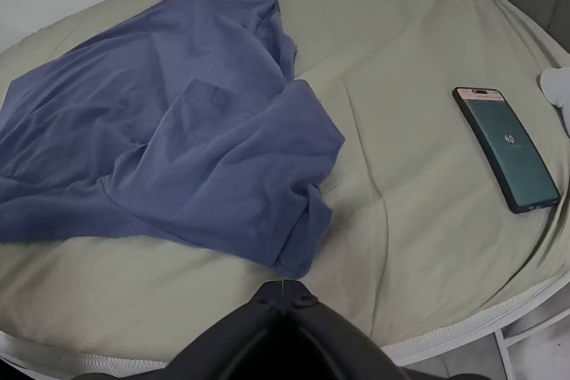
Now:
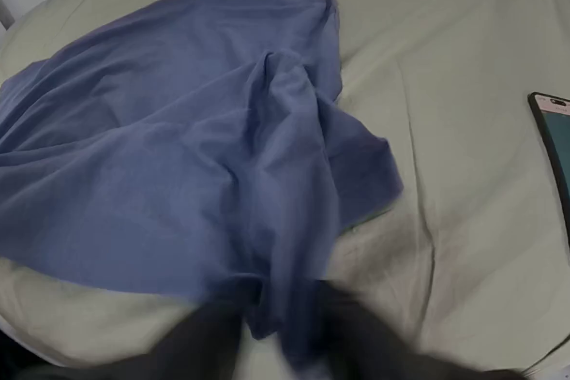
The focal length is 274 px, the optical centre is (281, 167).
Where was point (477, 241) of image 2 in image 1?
[419, 194]
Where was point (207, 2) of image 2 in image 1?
[185, 42]
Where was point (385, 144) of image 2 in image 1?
[337, 133]
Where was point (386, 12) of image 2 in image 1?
[332, 41]
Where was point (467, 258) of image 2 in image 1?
[413, 206]
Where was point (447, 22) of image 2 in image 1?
[382, 43]
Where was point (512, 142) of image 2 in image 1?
[440, 124]
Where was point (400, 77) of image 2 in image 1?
[346, 89]
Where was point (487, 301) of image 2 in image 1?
[438, 236]
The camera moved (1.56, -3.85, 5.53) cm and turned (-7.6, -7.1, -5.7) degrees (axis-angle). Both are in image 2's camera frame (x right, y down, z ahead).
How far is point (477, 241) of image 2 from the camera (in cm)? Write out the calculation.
In image 1: (419, 194)
Lens distortion: too large to triangulate
Depth by eye ≈ 14.0 cm
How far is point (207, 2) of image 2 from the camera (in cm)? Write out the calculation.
In image 1: (185, 42)
Lens distortion: too large to triangulate
Depth by eye ≈ 29.2 cm
